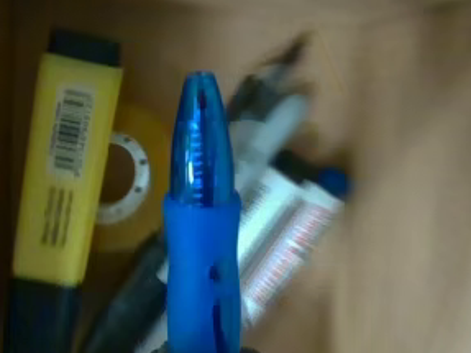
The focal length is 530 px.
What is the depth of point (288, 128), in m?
0.20
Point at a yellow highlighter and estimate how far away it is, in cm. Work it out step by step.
Location: (79, 73)
Edge pixels: (21, 193), (97, 205)
Size in pixels = √((97 - 21)² + (205 - 193)²) = 77 px
Physical size ≈ 2.5 cm
Distance from the camera = focal length × physical size / size in pixels = 530 × 2.5 / 77 = 17.2 cm
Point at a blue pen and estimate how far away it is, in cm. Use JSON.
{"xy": [201, 206], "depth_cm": 7.5}
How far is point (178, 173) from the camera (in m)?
0.08
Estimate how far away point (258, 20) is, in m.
0.20
